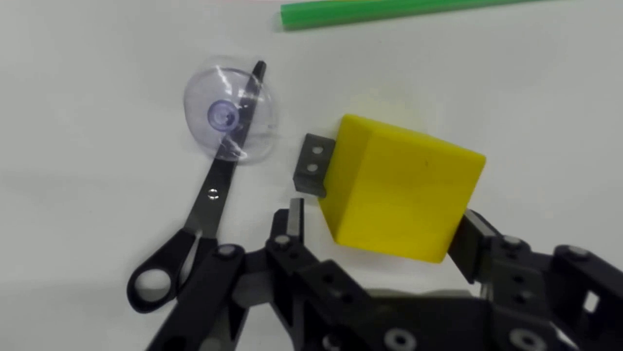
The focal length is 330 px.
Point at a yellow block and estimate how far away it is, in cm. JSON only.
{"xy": [401, 179], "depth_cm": 13.3}
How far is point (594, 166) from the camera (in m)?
0.195
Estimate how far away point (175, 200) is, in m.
0.172
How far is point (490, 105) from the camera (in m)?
0.178
